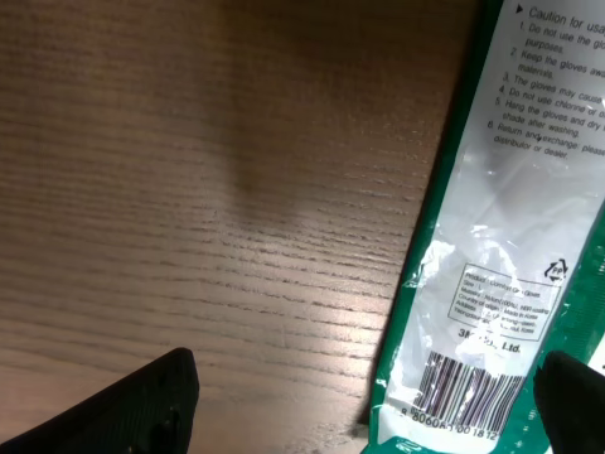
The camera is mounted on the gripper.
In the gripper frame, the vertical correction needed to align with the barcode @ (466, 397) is 2.2 in down.
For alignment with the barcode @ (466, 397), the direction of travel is right.
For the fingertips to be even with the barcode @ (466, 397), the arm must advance 1.7 in.
